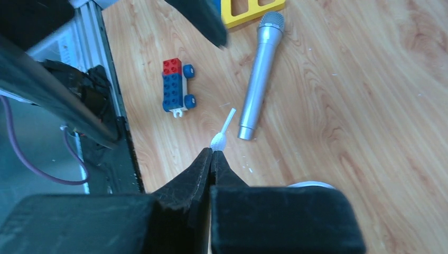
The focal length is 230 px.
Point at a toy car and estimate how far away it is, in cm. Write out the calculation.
Pixel: (179, 101)
Edges: (179, 59), (179, 116)
Apparent size = 116 − 59 = 57 px
Real size ≈ 10.9 cm
Distance from the camera = focal length × real size ÷ apparent size = 230 × 10.9 ÷ 57 = 44.0 cm
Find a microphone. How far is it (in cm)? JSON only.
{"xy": [271, 27], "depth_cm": 39.1}
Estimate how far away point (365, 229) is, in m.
0.329
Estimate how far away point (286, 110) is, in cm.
40.1
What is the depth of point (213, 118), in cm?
43.8
